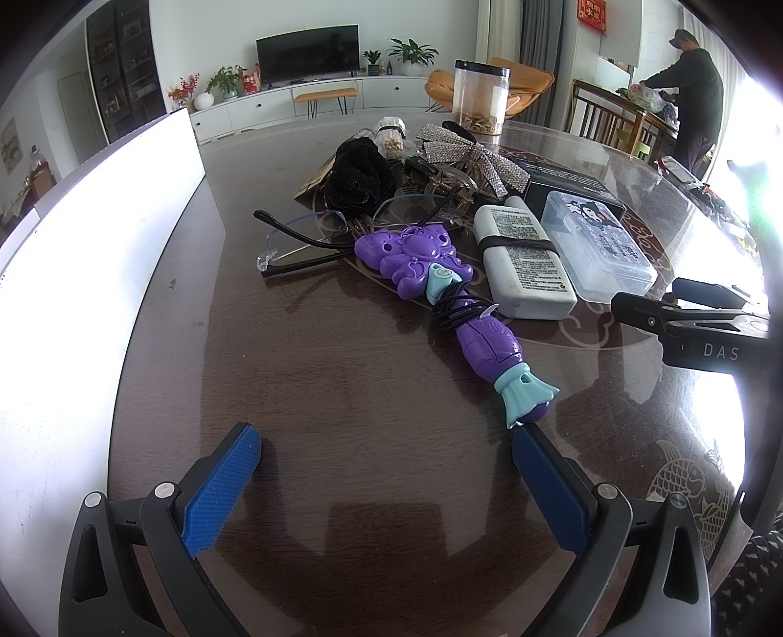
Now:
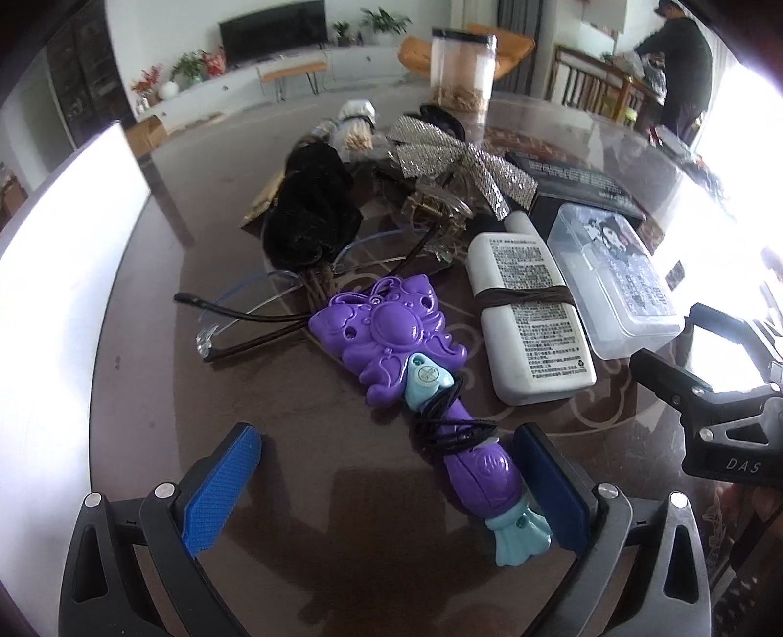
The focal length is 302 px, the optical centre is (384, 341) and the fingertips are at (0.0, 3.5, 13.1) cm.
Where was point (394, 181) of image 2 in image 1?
[420, 172]
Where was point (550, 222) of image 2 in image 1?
[541, 206]
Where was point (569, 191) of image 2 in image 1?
[557, 183]
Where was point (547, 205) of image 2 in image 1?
[538, 191]
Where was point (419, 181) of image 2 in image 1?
[439, 165]
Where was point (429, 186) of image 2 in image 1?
[447, 167]
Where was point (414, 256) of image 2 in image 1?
[434, 217]
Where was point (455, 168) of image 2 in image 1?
[466, 161]
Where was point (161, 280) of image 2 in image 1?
[216, 234]
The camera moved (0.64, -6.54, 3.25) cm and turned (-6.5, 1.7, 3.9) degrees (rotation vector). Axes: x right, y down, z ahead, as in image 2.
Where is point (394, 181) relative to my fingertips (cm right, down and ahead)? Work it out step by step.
In image 1: (420, 172)
Lens distortion: too large to triangulate
Depth: about 17.2 cm
Right of the camera: about 0.6 cm
Down from the camera: about -10.1 cm
Offset = (right, down, depth) - fingertips = (0.6, -10.1, 17.2) - (0.0, 3.5, 13.1) = (0.6, -13.6, 4.1) cm
Between the fingers? no
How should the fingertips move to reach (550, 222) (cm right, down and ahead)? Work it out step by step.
In image 1: (541, 206)
Lens distortion: too large to triangulate
Depth: about 16.3 cm
Right of the camera: about 10.8 cm
Down from the camera: about -7.7 cm
Offset = (right, down, depth) - fingertips = (10.8, -7.7, 16.3) - (0.0, 3.5, 13.1) = (10.8, -11.2, 3.2) cm
Between the fingers? no
